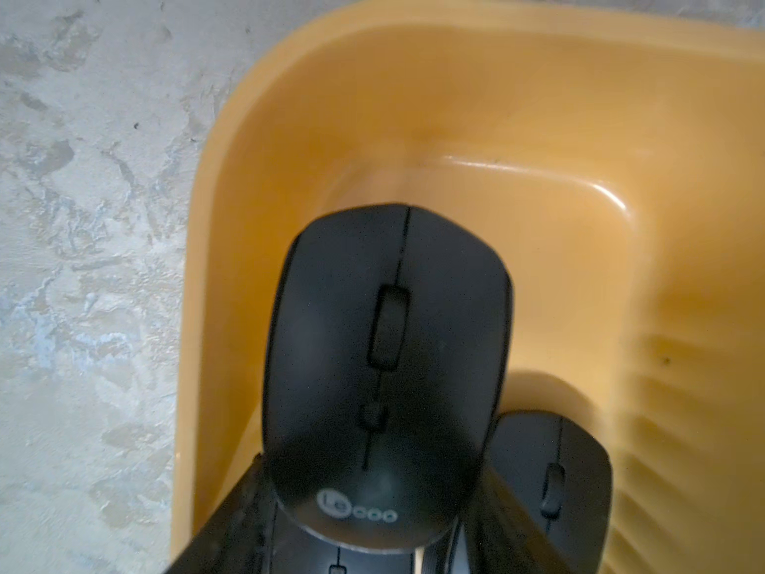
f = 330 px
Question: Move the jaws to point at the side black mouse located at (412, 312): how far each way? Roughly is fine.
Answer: 1 centimetre right, 5 centimetres up

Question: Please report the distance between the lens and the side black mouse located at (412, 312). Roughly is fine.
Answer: 8 centimetres

